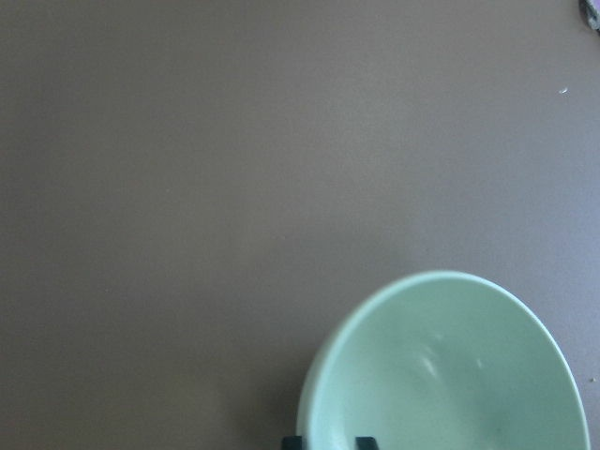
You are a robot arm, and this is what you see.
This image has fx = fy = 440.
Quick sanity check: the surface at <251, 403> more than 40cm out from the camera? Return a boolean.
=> False
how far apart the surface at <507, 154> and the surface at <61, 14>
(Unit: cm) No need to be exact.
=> 29
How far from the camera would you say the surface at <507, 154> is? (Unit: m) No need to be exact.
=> 0.30
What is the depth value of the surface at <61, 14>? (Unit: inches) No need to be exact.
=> 10
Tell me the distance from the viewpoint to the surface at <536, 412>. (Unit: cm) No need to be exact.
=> 22
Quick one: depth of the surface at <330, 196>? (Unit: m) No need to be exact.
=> 0.26
